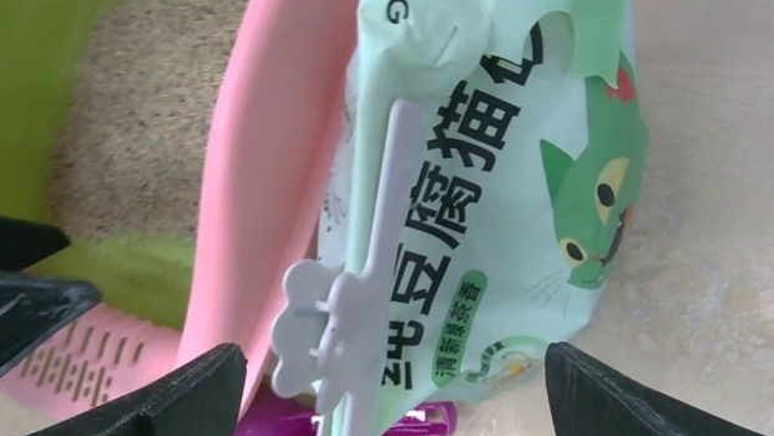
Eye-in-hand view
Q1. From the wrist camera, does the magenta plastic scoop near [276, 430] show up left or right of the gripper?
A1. left

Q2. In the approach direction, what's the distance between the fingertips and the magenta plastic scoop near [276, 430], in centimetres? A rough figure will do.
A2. 8

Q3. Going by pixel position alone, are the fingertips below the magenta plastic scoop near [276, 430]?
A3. no

